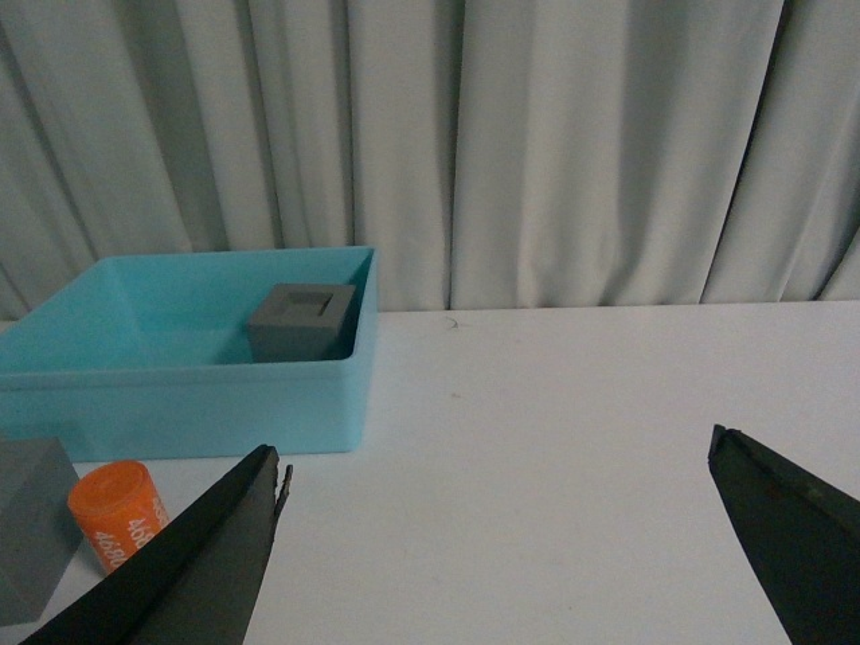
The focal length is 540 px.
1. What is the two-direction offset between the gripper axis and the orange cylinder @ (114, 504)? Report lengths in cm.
20.5 cm left and 19.0 cm down
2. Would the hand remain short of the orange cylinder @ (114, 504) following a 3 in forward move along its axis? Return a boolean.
true
